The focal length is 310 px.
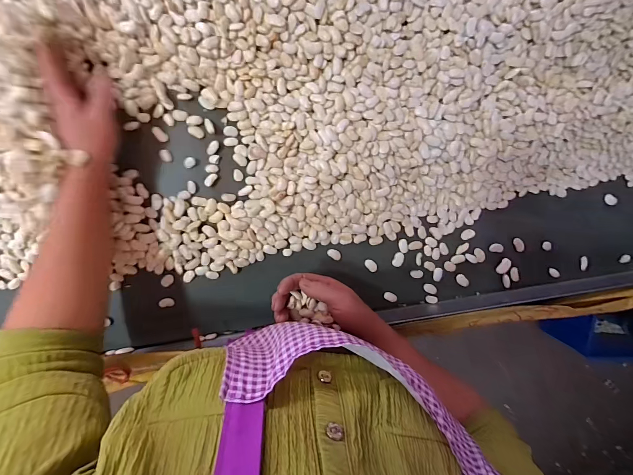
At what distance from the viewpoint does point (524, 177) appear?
1.488 ft

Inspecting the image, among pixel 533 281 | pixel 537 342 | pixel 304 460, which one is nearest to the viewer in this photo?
pixel 304 460

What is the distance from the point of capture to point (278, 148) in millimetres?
410

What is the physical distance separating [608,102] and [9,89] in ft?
2.399

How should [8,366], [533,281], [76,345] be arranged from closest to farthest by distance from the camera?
1. [8,366]
2. [76,345]
3. [533,281]

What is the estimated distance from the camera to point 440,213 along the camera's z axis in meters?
0.447

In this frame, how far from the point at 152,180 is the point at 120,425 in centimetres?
30.2

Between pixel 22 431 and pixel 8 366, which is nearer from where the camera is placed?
pixel 22 431

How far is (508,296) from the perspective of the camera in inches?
18.40

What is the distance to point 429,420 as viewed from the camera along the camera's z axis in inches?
9.57

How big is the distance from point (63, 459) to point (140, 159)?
0.330 metres

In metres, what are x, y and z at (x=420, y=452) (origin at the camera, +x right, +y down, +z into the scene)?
(0.075, 0.154, 0.223)

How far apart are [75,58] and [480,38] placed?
501 millimetres

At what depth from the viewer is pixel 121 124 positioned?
39.5 cm

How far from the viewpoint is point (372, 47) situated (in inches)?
15.25

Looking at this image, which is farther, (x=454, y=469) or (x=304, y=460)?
(x=454, y=469)

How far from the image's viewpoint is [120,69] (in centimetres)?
38.0

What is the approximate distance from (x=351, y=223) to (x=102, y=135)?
0.311m

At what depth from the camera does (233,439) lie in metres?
0.196

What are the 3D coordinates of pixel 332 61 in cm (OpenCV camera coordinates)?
(2.0, -22.1, 39.0)

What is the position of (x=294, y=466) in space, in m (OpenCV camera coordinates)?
(-0.014, 0.139, 0.189)

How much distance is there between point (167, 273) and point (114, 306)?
0.085m
